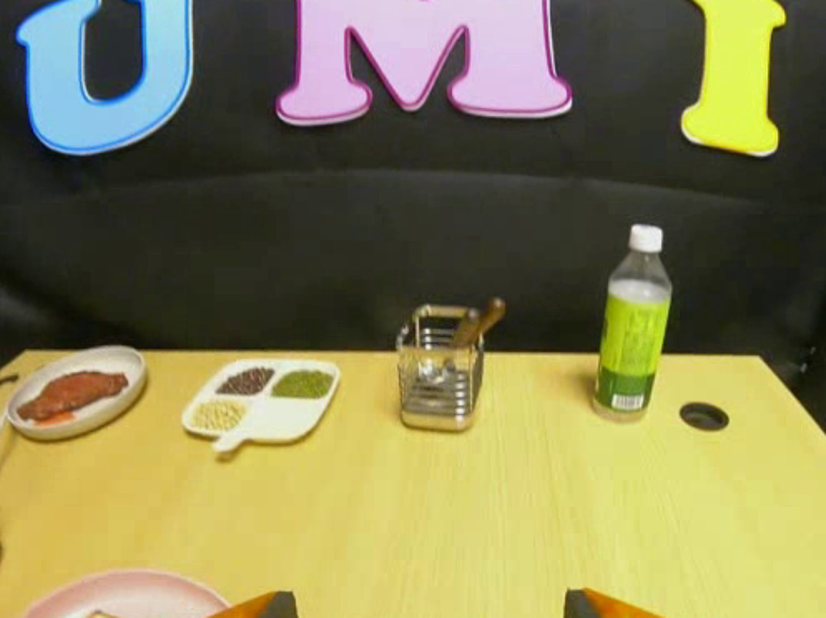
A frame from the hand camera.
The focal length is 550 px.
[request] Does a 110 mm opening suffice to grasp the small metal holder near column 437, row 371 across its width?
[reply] Yes.
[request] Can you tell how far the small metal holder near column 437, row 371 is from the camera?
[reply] 516 mm.
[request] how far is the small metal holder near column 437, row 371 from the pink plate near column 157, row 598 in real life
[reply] 336 mm.
